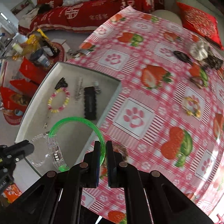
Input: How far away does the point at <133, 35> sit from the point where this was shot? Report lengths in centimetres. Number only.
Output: 30.2
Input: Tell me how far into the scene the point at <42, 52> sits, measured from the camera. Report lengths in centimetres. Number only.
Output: 45.6
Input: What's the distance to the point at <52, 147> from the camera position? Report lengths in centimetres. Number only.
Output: 12.0
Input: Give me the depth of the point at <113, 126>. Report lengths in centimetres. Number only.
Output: 22.9
